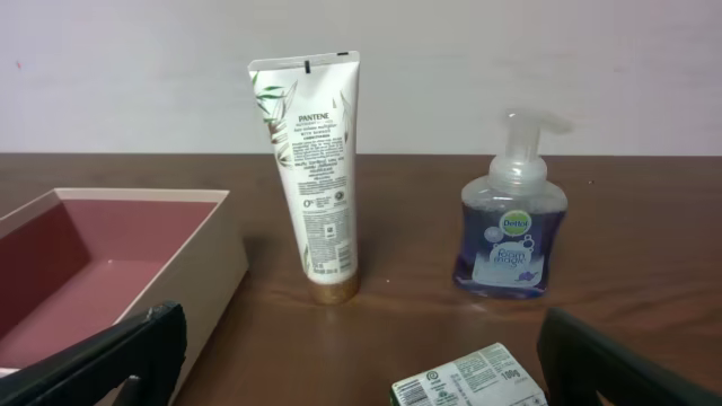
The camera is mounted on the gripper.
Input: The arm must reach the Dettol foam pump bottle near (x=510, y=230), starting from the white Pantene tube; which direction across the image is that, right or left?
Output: right
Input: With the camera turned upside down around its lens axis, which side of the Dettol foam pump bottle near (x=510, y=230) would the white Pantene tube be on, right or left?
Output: right
